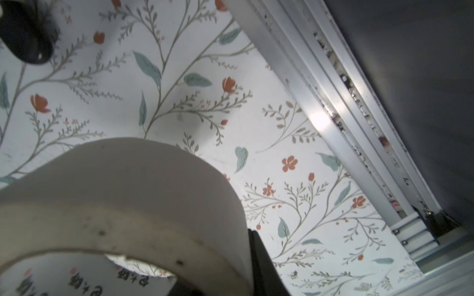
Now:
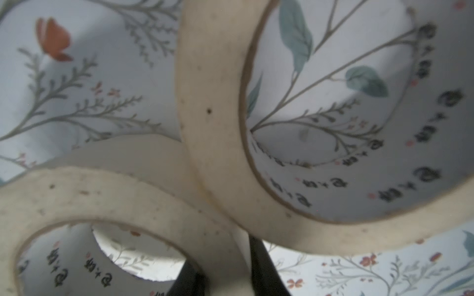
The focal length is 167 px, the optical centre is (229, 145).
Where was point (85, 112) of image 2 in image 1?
[64, 135]
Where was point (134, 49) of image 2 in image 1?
[77, 97]
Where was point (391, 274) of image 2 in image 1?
[291, 198]
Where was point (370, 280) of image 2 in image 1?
[279, 206]
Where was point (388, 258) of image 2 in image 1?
[280, 185]
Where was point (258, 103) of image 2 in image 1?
[147, 107]
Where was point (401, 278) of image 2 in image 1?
[299, 199]
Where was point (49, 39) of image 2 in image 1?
[37, 104]
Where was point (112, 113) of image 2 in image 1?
[77, 133]
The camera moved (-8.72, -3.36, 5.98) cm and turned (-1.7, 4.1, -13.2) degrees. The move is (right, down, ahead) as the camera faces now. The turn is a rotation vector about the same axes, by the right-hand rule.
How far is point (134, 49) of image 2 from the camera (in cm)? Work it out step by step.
In image 1: (77, 97)
Lens distortion: small, but non-square pixels can throw off triangulation
Depth ~ 7.3 cm
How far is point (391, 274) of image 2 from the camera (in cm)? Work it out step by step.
In image 1: (291, 198)
Lens distortion: small, but non-square pixels can throw off triangulation
Depth ~ 13.2 cm
